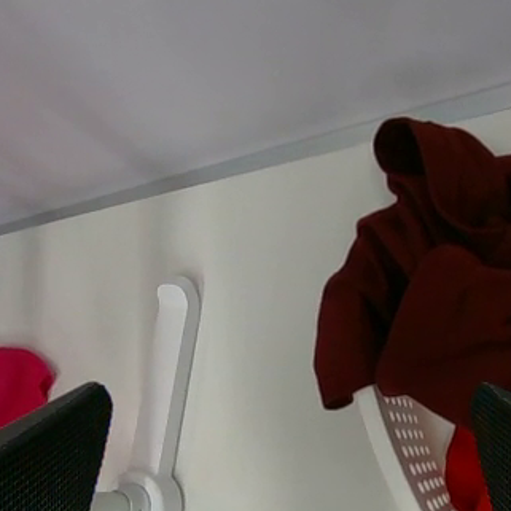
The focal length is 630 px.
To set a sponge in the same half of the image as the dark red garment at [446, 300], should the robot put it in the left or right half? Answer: right
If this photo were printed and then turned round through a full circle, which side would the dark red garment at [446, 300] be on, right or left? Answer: right
